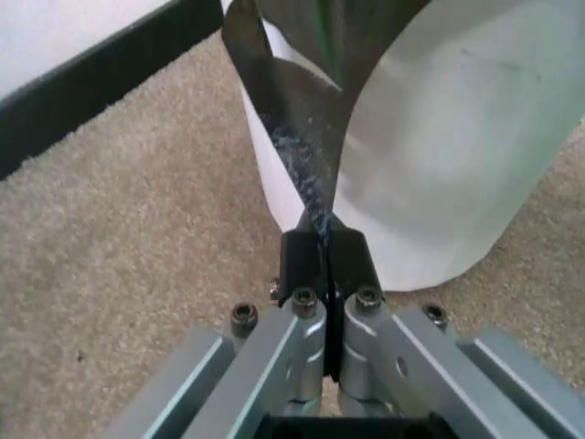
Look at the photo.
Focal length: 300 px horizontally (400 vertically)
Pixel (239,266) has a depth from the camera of 23.5 cm.
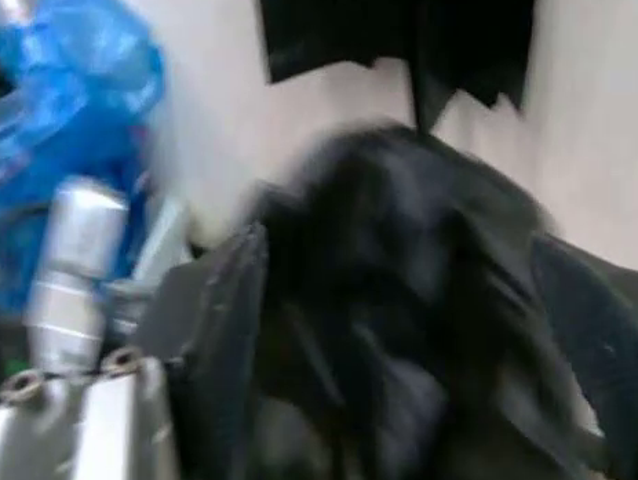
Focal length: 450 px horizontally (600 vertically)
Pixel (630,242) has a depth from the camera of 43.7 cm.
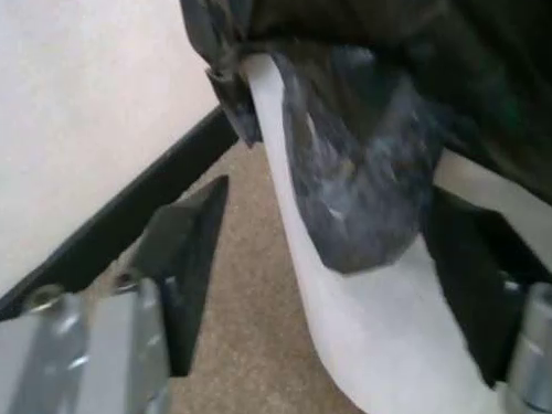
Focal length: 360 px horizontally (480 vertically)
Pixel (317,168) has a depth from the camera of 12.6 cm.
